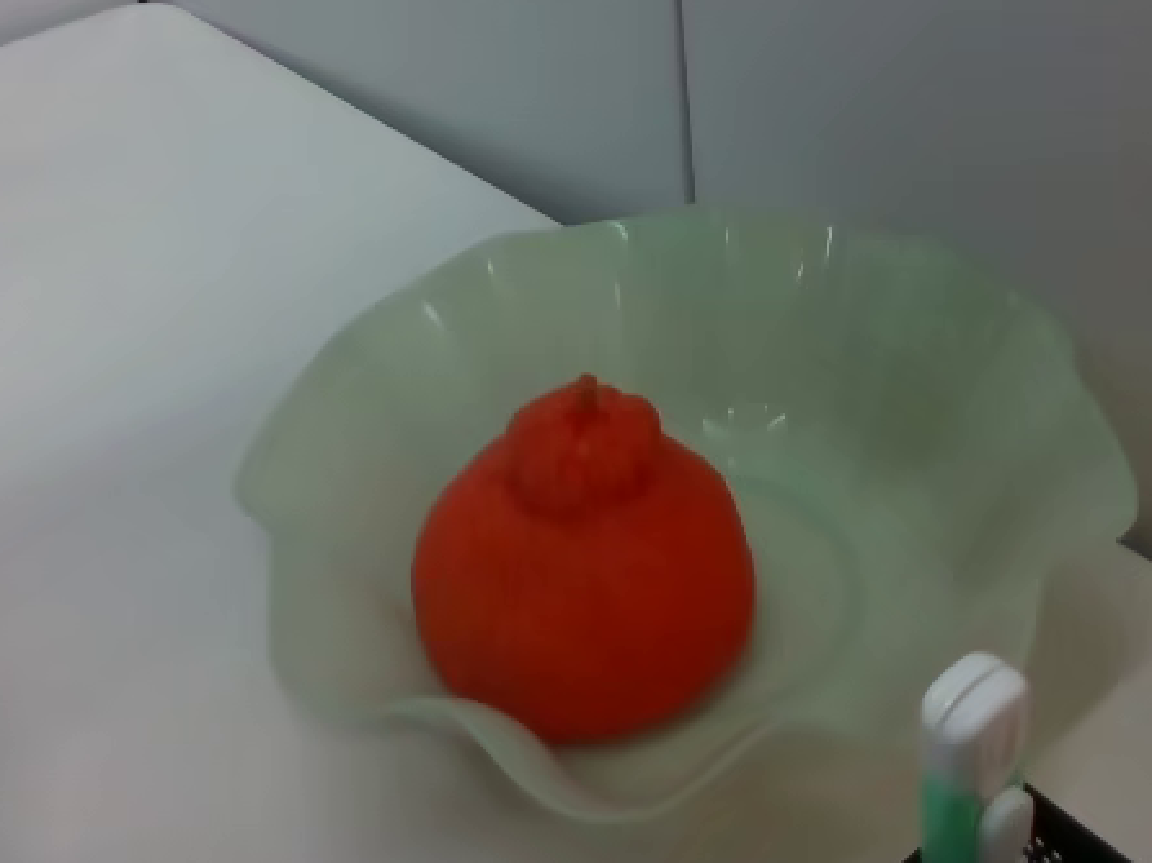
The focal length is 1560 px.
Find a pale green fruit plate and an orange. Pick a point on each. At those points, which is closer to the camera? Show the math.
Pale green fruit plate: pixel (931, 370), depth ~ 43.5 cm
Orange: pixel (585, 577), depth ~ 35.2 cm
Comparison: 35.2 < 43.5
Closer: orange
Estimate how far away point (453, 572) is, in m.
0.36
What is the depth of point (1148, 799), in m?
0.36
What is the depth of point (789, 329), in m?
0.47
